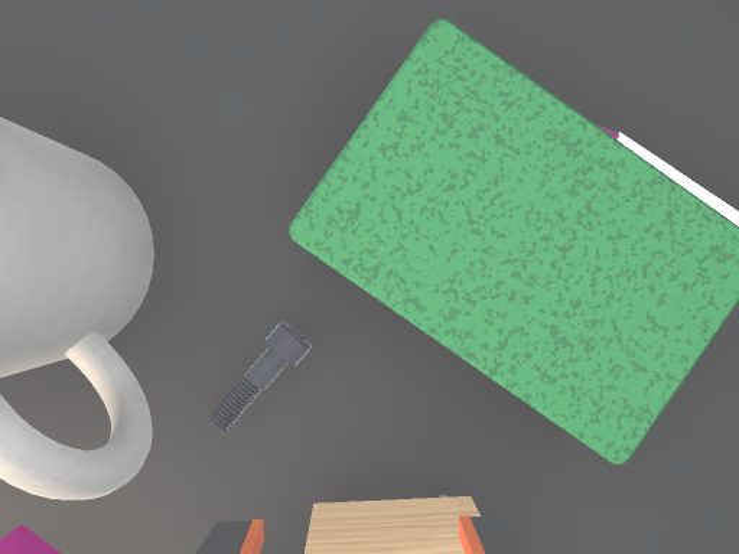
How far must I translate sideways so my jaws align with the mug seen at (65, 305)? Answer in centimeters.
Left: 6.7 cm.
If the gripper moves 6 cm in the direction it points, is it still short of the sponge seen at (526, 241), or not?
No.
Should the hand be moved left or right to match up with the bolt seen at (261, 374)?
Left.
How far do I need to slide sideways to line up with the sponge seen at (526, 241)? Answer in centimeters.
Right: 4.4 cm.
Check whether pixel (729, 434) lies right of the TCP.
Yes.
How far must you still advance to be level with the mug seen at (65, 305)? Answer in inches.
About 0.7 in.
